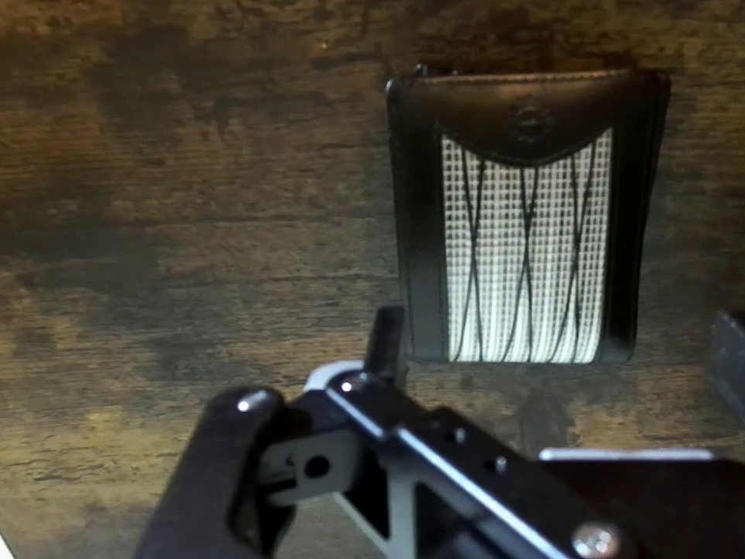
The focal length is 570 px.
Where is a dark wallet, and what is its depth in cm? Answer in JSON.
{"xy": [526, 150], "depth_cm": 19.1}
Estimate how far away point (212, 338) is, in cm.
25.6
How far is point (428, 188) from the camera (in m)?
0.194
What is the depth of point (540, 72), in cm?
20.3
